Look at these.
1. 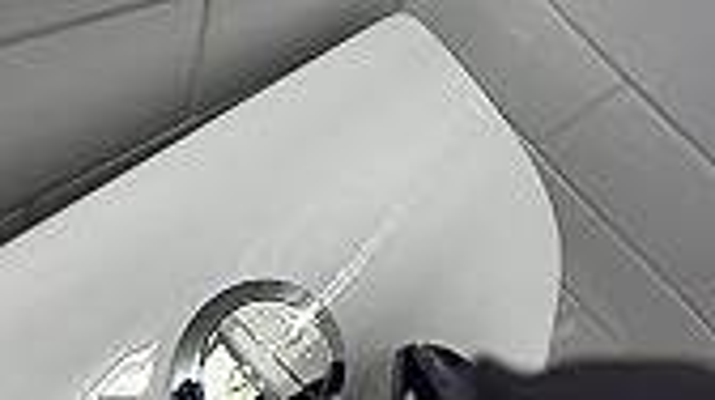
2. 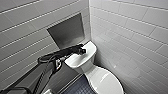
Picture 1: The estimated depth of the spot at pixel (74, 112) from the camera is 189 mm.
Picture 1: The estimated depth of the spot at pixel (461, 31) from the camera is 303 mm.
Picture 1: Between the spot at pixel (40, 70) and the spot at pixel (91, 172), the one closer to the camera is the spot at pixel (40, 70).
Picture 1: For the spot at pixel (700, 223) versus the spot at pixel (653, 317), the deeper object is the spot at pixel (653, 317).
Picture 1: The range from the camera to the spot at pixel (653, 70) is 227 mm.
